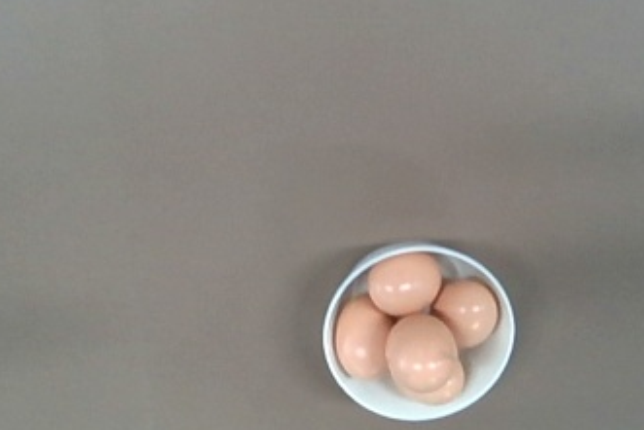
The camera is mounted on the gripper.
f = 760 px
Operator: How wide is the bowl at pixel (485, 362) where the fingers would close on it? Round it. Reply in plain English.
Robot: About 12 centimetres across.
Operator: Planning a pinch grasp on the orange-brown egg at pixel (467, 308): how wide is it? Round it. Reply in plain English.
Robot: About 3 centimetres, judging by the image.
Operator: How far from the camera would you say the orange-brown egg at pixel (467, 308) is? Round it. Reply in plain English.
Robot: About 47 centimetres from the camera.
